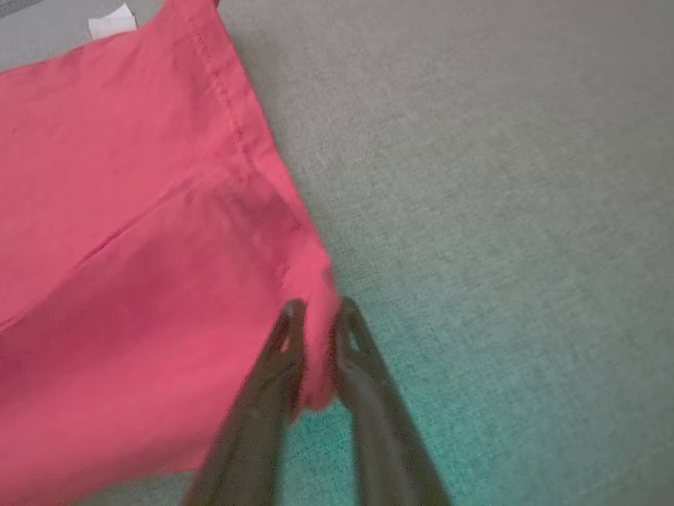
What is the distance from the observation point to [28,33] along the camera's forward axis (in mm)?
229

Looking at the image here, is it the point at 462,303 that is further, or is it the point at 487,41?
the point at 487,41

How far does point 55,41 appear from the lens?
8.44 inches

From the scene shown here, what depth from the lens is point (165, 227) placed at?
0.116m

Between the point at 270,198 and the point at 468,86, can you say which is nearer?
the point at 270,198

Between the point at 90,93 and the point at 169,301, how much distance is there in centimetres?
13.2

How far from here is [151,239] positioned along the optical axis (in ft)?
0.378

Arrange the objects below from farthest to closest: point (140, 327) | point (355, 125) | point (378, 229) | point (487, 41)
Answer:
point (487, 41) → point (355, 125) → point (378, 229) → point (140, 327)

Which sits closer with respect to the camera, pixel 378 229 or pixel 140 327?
pixel 140 327

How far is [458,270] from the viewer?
13.6cm

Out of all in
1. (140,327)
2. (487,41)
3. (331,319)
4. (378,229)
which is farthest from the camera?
(487,41)

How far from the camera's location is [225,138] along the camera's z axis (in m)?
0.154

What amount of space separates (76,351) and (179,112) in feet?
0.368

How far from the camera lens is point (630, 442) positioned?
0.111 m

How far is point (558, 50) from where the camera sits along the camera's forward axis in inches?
7.49

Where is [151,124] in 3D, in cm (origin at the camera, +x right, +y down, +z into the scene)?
(-8.7, -6.1, 16.1)

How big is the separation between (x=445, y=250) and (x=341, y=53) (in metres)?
0.124

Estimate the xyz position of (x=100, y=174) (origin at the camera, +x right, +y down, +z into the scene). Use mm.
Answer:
(-107, -36, 152)

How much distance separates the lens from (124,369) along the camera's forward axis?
0.116 meters

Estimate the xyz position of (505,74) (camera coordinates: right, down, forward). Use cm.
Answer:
(8.3, -8.8, 18.1)

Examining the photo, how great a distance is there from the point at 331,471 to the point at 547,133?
0.168 metres

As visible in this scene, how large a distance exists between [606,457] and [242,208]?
0.148 meters

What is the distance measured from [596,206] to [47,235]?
0.755 feet
